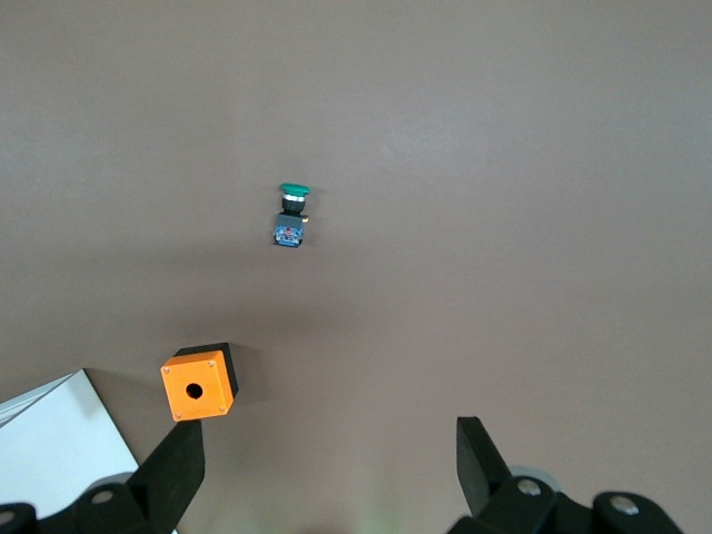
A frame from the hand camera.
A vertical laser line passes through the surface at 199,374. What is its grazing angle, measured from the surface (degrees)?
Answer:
89 deg
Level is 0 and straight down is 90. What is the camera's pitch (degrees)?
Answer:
79 deg
